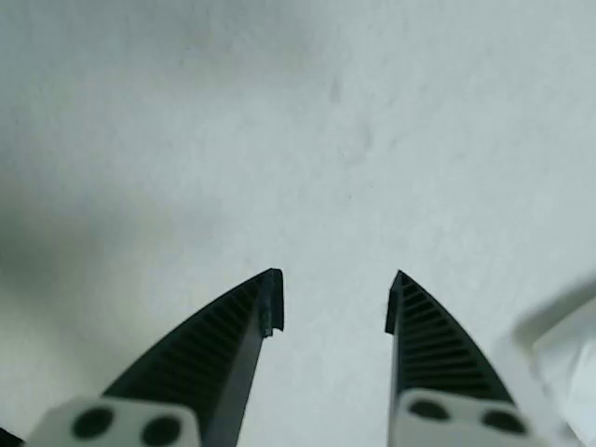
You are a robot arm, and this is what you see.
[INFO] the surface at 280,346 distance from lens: 227 mm
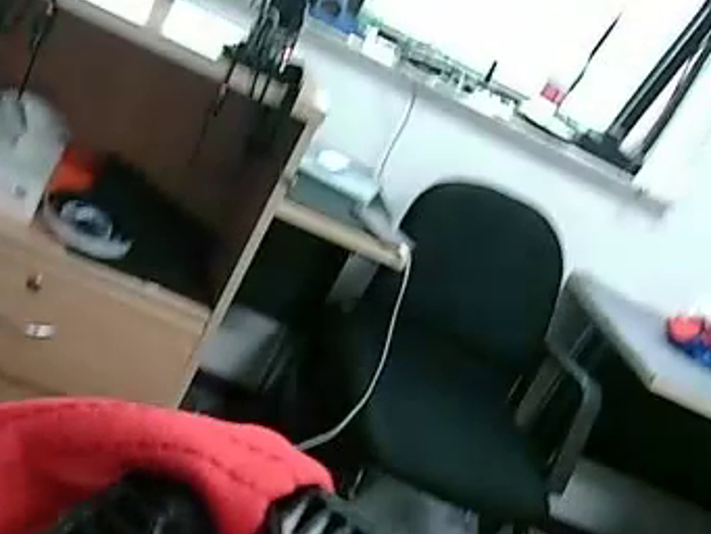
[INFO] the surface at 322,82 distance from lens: 2268 mm
